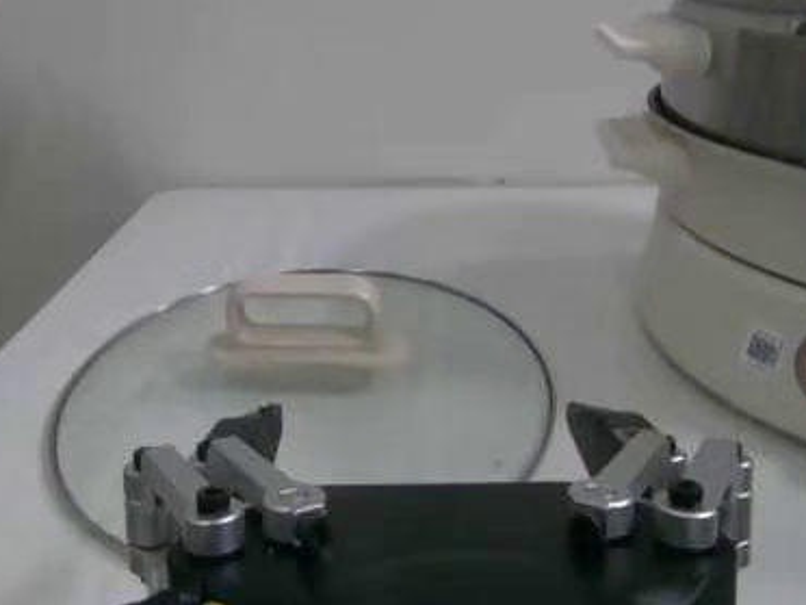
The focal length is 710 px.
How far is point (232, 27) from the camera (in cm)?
68.4
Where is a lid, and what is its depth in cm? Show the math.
Location: (406, 380)
Edges: (54, 432), (537, 354)
Span in pixels = sqrt((537 - 54)**2 + (432 - 354)**2) = 489 px
Actual span ~ 28.3 cm
Distance = focal length * actual span / span in pixels = 710 * 28.3 / 489 = 41.1 cm
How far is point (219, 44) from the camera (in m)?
0.69
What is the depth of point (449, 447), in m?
0.37
